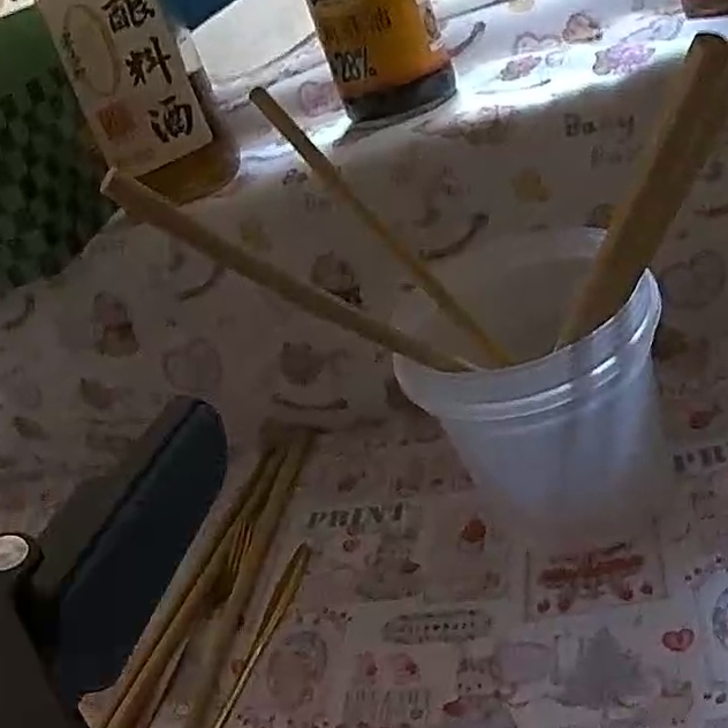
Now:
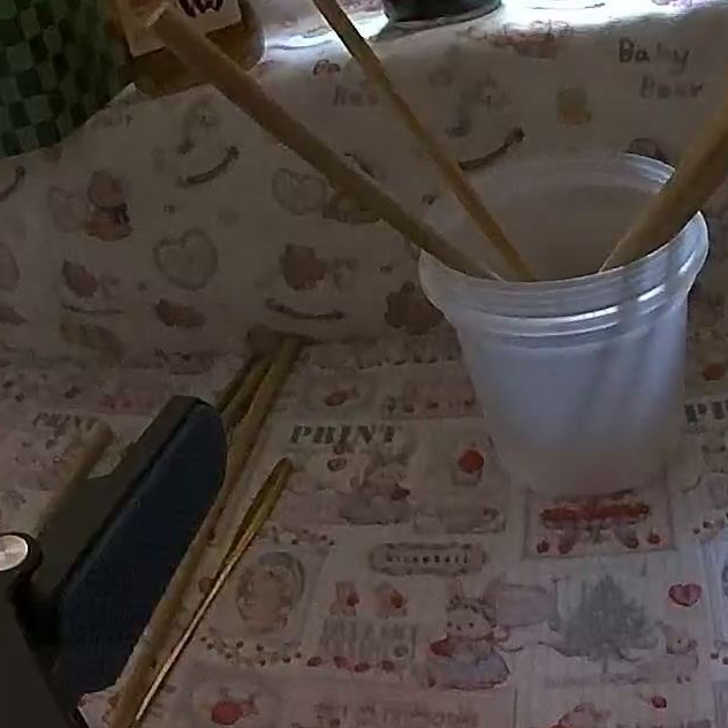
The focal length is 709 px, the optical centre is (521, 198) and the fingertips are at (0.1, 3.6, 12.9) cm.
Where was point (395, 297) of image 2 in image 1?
[391, 384]
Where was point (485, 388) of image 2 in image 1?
[473, 466]
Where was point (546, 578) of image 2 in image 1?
[547, 636]
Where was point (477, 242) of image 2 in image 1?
[446, 331]
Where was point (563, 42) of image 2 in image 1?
[511, 125]
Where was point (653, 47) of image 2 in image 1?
[598, 118]
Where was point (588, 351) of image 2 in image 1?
[553, 426]
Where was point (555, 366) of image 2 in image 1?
[528, 442]
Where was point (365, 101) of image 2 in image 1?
[333, 205]
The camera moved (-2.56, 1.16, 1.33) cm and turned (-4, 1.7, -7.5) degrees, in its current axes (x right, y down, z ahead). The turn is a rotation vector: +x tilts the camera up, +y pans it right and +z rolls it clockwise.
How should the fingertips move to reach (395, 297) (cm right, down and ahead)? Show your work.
In image 1: (391, 384)
Lens distortion: too large to triangulate
Estimated depth ≈ 34.6 cm
Right of the camera ≈ -6.2 cm
Down from the camera ≈ 5.0 cm
Offset = (right, down, depth) - fingertips = (-6.2, 5.0, 34.6) - (0.1, 3.6, 12.9) = (-6.3, 1.4, 21.7) cm
Would closing now pinch that exact spot? no
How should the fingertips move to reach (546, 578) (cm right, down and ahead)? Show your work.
In image 1: (547, 636)
Lens distortion: too large to triangulate
Estimated depth ≈ 21.8 cm
Right of the camera ≈ 0.9 cm
Down from the camera ≈ 13.1 cm
Offset = (right, down, depth) - fingertips = (0.9, 13.1, 21.8) - (0.1, 3.6, 12.9) = (0.8, 9.5, 8.9) cm
Would closing now pinch that exact spot? no
